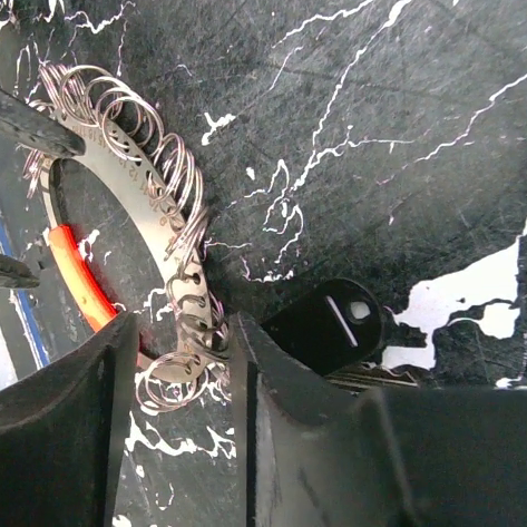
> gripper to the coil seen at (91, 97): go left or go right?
left
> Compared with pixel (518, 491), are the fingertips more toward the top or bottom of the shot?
top
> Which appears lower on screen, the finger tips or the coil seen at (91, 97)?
the finger tips
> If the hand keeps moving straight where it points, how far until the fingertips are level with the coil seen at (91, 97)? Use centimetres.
approximately 9.2 cm
